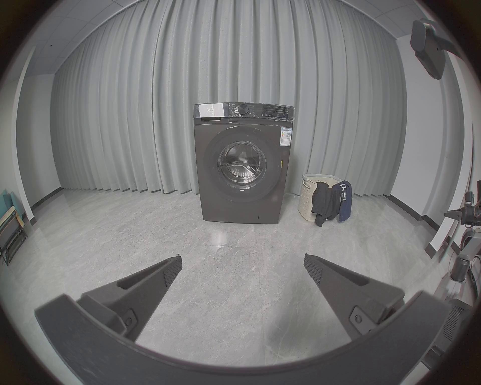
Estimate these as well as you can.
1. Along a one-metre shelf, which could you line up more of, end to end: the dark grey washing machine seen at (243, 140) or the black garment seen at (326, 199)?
the black garment
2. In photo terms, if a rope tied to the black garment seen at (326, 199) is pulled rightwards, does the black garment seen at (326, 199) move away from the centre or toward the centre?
away from the centre
